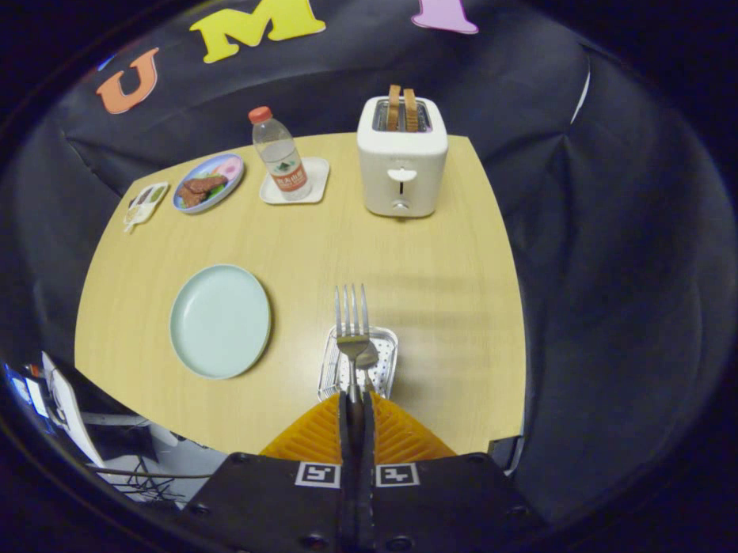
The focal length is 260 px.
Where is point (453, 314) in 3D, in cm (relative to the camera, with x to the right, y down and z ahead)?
(12.8, 6.5, 36.8)

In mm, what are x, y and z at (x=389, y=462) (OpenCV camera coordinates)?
(8, 76, 67)

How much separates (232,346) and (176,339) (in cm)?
11.6

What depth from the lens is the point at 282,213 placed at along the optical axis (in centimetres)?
45.6

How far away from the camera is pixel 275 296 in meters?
0.39

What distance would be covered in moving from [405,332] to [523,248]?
2.257 ft

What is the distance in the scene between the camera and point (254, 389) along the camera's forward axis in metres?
0.33

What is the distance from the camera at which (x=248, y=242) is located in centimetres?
43.3

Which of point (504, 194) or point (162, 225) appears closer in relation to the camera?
point (162, 225)

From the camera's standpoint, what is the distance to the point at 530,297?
72.4 cm

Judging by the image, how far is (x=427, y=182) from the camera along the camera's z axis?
0.34 m

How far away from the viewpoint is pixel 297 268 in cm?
40.7

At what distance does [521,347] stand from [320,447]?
376mm

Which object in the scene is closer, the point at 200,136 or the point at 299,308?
the point at 299,308

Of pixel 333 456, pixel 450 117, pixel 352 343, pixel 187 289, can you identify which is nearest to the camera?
pixel 333 456

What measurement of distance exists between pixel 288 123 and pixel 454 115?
477 millimetres

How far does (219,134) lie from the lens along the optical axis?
585mm
